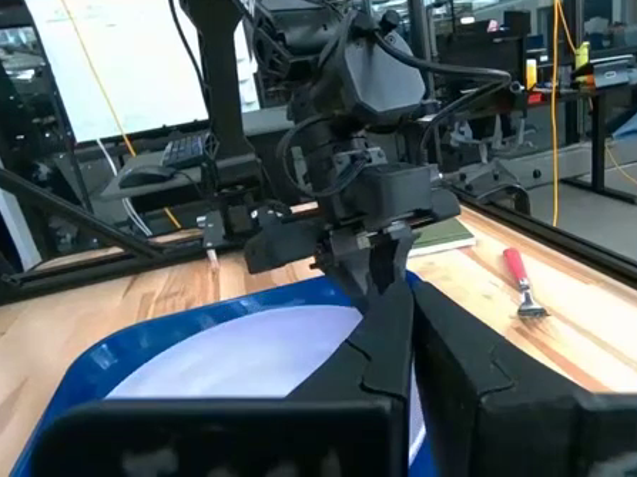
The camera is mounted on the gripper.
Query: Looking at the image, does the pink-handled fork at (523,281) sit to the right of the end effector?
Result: Yes
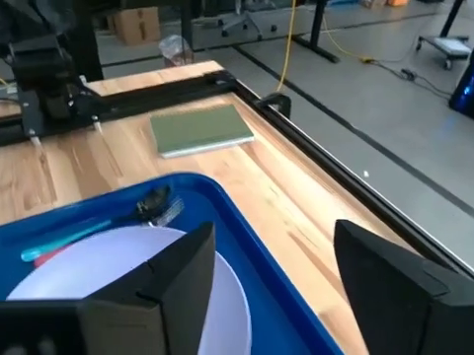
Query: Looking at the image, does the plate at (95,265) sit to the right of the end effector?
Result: No
